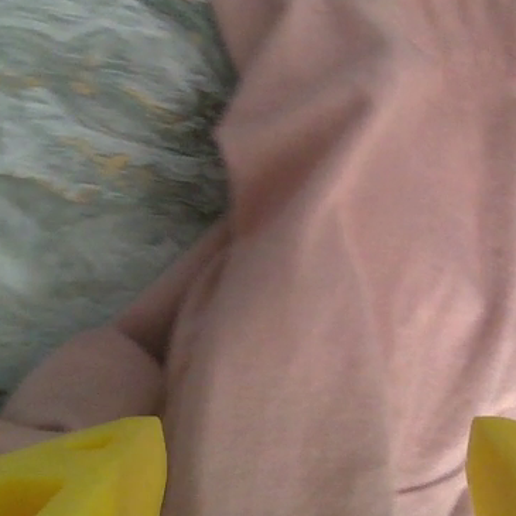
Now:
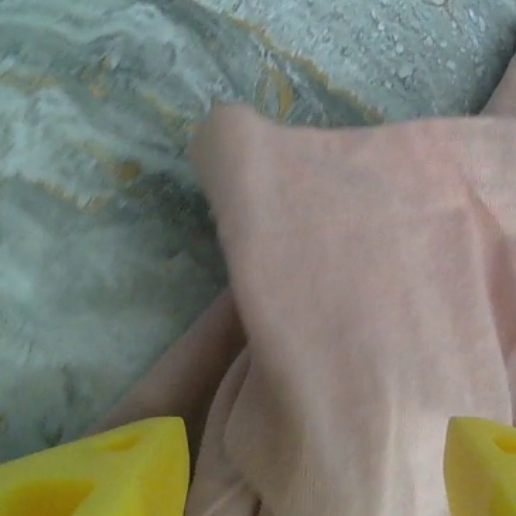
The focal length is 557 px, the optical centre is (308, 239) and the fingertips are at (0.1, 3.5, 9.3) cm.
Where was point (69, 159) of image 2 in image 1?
[59, 155]
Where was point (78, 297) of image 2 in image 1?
[69, 283]
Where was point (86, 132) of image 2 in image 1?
[74, 128]
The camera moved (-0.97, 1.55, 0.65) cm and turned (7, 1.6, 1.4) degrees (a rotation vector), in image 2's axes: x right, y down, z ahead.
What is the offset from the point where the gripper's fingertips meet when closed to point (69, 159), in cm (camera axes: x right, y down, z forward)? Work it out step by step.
Match in image 1: (59, 155)
Lens distortion: small
With the camera's turn undone = (59, 155) rotated by (-7, -1.6, -1.4) degrees = (42, 229)
Parallax in y = 229 - 159 = 70 px
Pixels from centre = 229 - 239 = -10 px
Depth = (focal length * move down - pixels from centre * move ahead) / parallax = (557 * 1.55 - (-10) * 0.65) / 70 = (863.35 - (-6.5)) / 70 = 869.85 / 70 = 12.4 cm
Right of the camera = (x - centre x) * depth / focal length = (69 - 308) * 12.4 / 557 = -5.3 cm
Down from the camera = (y - centre y) * depth / focal length = (159 - 239) * 12.4 / 557 = -1.8 cm
Offset = (right, down, depth) - fingertips = (-5.3, -1.8, 12.4) - (0.1, 3.5, 9.3) = (-5.4, -5.3, 3.1) cm
Between the fingers? no
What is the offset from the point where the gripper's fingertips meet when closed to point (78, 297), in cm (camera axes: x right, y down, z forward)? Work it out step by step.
Match in image 1: (69, 283)
Lens distortion: small
With the camera's turn undone = (69, 283) rotated by (-7, -1.6, -1.4) degrees = (48, 360)
Parallax in y = 360 - 297 = 63 px
Pixels from centre = 360 - 239 = 121 px
Depth = (focal length * move down - pixels from centre * move ahead) / parallax = (557 * 1.55 - 121 * 0.65) / 63 = (863.35 - 78.65) / 63 = 784.7 / 63 = 12.5 cm
Right of the camera = (x - centre x) * depth / focal length = (78 - 308) * 12.5 / 557 = -5.2 cm
Down from the camera = (y - centre y) * depth / focal length = (297 - 239) * 12.5 / 557 = 1.3 cm
Offset = (right, down, depth) - fingertips = (-5.2, 1.3, 12.5) - (0.1, 3.5, 9.3) = (-5.3, -2.2, 3.2) cm
Between the fingers? no
